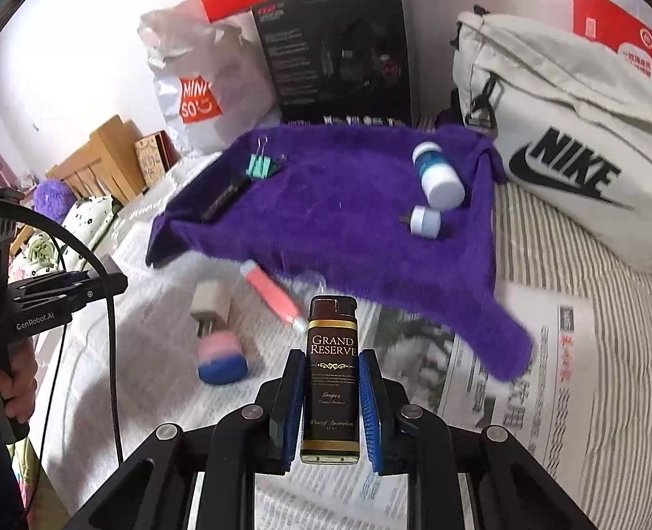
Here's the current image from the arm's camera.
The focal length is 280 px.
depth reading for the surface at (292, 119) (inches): 17
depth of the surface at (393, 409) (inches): 3
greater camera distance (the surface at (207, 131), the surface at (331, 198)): surface at (207, 131)
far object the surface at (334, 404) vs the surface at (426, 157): surface at (426, 157)
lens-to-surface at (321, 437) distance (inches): 4
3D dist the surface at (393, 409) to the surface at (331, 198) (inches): 9
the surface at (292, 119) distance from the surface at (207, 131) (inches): 6
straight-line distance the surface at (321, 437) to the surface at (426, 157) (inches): 10
